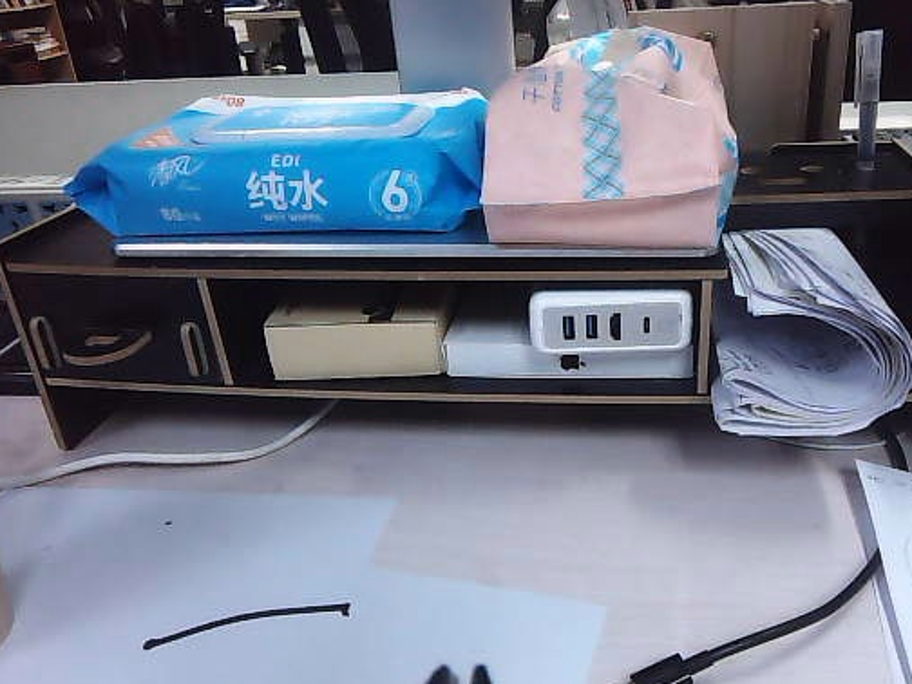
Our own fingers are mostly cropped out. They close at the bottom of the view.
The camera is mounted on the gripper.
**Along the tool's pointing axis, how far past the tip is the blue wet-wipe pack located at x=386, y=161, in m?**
0.309 meters

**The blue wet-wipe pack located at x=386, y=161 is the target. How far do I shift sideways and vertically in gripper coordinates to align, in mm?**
left 71 millimeters, down 41 millimeters

